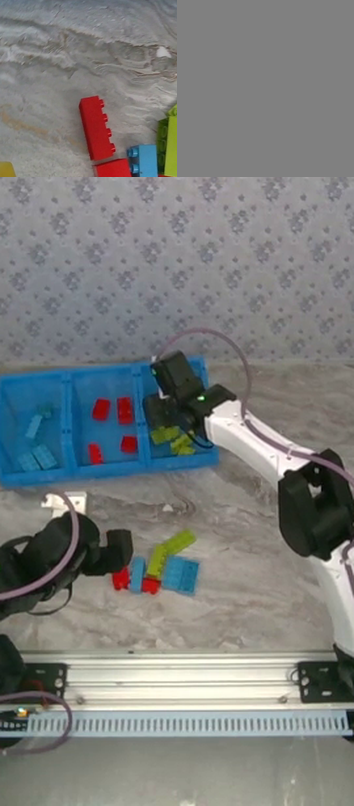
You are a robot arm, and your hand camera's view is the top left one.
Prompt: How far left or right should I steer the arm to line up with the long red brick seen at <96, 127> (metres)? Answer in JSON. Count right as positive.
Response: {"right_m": -0.024}

